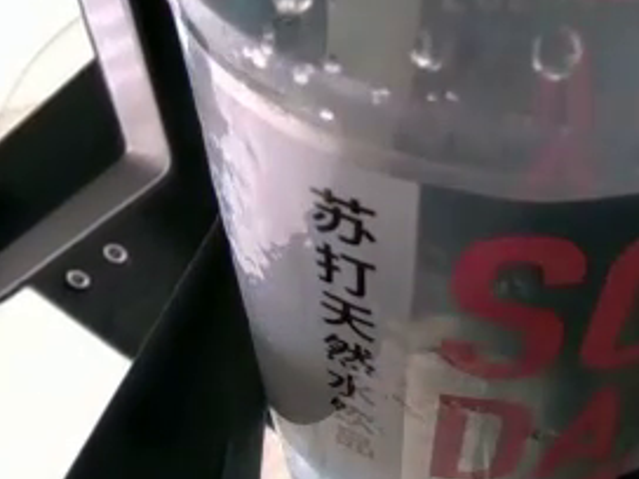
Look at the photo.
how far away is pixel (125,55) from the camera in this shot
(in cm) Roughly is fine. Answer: Close to 14 centimeters.
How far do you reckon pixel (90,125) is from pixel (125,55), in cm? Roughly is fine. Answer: Somewhere around 3 centimeters.
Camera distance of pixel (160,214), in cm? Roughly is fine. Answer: Pixel (160,214) sits about 17 centimeters away.
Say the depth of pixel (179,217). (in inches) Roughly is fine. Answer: 7 inches, roughly.
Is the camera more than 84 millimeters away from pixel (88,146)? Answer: yes
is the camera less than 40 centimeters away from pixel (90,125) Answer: yes
